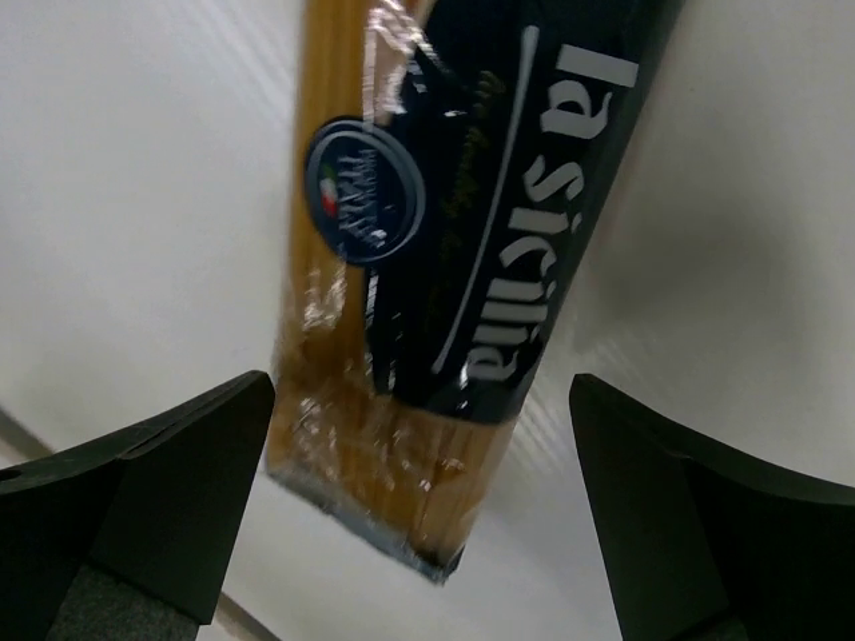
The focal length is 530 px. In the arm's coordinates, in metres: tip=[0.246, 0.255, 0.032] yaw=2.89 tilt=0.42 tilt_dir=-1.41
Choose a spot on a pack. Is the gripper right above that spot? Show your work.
Pack: at (441, 267)
Spot straight below the gripper: (418, 384)
Gap right in the image ≈ 0.009 m
Gap up in the image ≈ 0.042 m
Image right, in the arm's axes = (cos(yaw), sin(yaw)) = (cos(2.89), sin(2.89)) = (-0.969, 0.249)
Image up, in the arm's axes = (-sin(yaw), cos(yaw)) = (-0.249, -0.969)
Move = gap right × image right + gap up × image up = 0.009 × (-0.969, 0.249) + 0.042 × (-0.249, -0.969) = (-0.019, -0.038) m
Target = tip + move = (0.246, 0.255) + (-0.019, -0.038) = (0.227, 0.217) m
Length of the move = √((-0.019)² + (-0.038)²) = 0.042 m
Lined up (within 0.02 m)? 0.042 ≥ 0.02, so no
